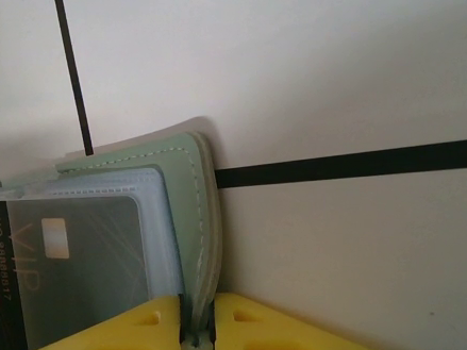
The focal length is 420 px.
(1) How far is the wallet seen at (195, 171) from where the fingertips are?
Solution: approx. 3.3 cm
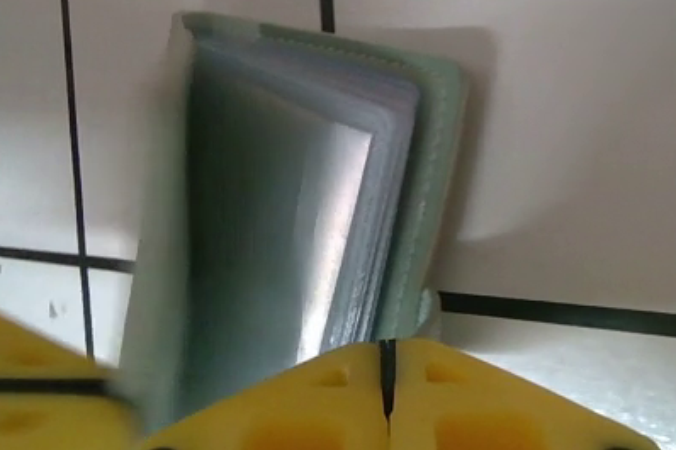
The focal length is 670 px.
(2) How far is the card holder seen at (292, 209) from where the fingertips are?
Solution: approx. 5.1 cm
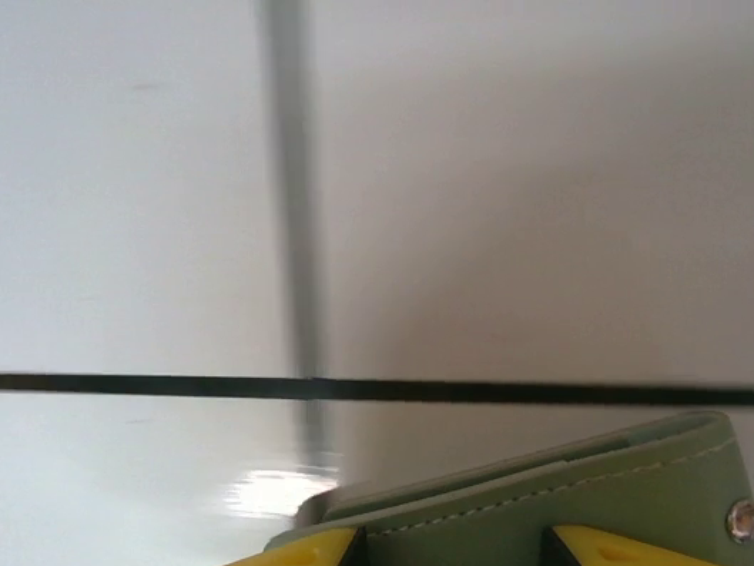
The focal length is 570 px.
(3) How far is the sage-green card holder seen at (630, 492) from where the fingertips are?
Solution: approx. 3.0 cm
